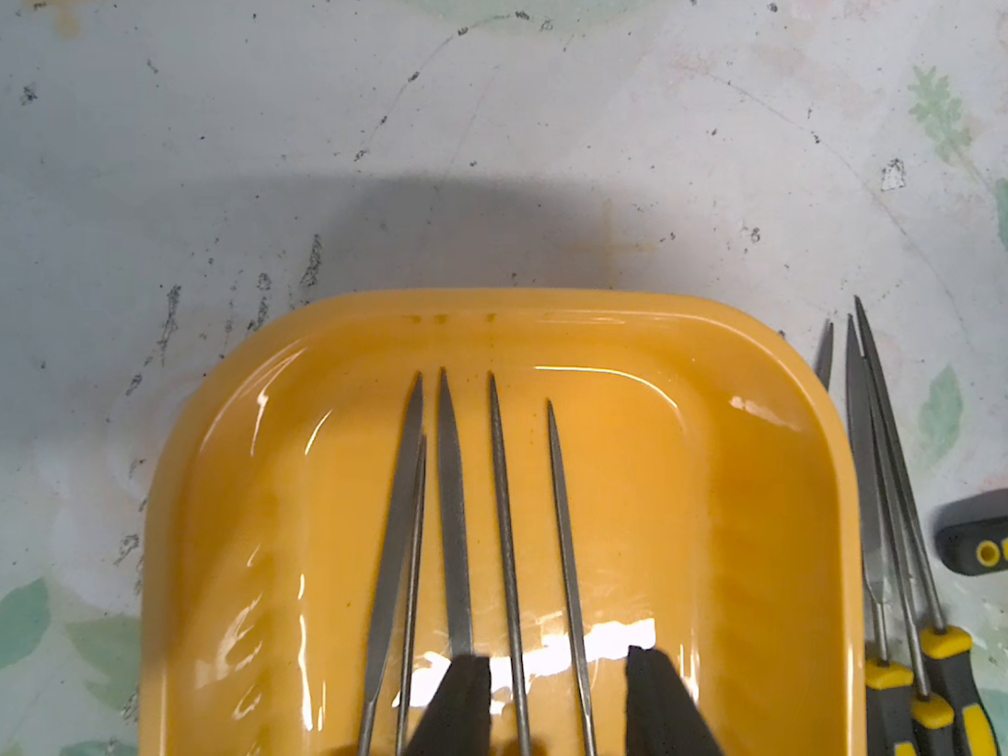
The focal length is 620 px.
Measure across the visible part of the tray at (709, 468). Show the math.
Actual span: about 16.3 cm
Edge pixels: (145, 556), (856, 556)
Span in pixels = 856 - 145 = 711 px
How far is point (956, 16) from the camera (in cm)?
24.2
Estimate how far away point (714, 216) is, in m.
0.22
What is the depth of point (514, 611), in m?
0.20
